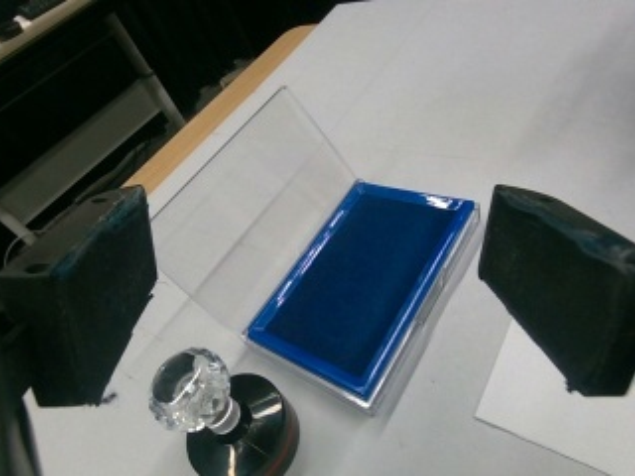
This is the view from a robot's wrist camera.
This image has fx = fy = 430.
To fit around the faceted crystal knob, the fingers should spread 0.03 m.
